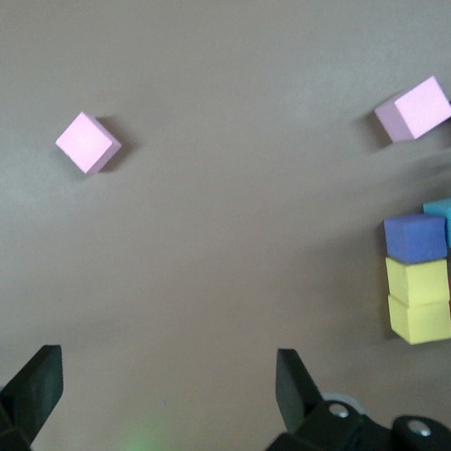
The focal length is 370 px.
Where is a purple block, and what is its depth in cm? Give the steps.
Location: (416, 239)
Opposite edges: (413, 214), (419, 262)
Size in the image = √((419 − 413)² + (262 − 214)²) = 48 px
Physical size ≈ 7.3 cm
Distance = focal length × physical size / size in the image = 370 × 7.3 / 48 = 56.3 cm
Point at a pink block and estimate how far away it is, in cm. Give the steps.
Location: (86, 141)
Opposite edges: (72, 159), (103, 128)
Size in the image = √((103 − 72)² + (159 − 128)²) = 44 px
Physical size ≈ 6.3 cm
Distance = focal length × physical size / size in the image = 370 × 6.3 / 44 = 53.0 cm
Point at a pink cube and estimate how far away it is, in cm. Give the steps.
Location: (413, 112)
Opposite edges: (404, 93), (426, 131)
Size in the image = √((426 − 404)² + (131 − 93)²) = 44 px
Physical size ≈ 6.0 cm
Distance = focal length × physical size / size in the image = 370 × 6.0 / 44 = 50.5 cm
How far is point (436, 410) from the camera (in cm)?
62.2
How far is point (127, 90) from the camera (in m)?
0.562
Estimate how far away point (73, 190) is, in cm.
59.0
